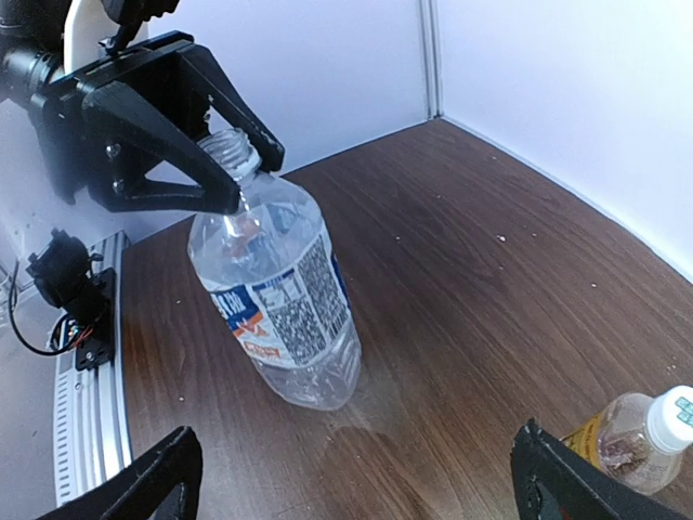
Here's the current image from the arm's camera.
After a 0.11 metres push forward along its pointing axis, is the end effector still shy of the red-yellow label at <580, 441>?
No
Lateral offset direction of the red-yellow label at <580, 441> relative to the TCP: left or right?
Right
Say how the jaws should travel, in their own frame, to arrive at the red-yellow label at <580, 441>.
Right: 0.138 metres, down: 0.086 metres, forward: 0.053 metres
